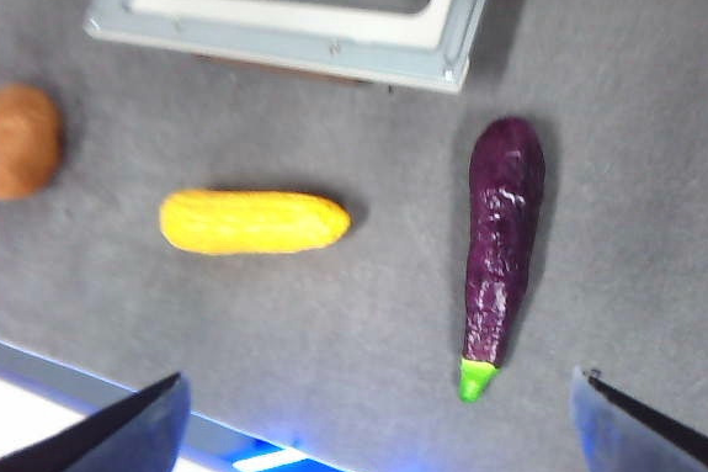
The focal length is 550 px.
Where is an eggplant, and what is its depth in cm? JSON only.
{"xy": [501, 244], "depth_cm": 31.1}
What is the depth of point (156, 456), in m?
0.11
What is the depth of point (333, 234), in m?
0.36
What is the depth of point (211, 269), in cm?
40.6
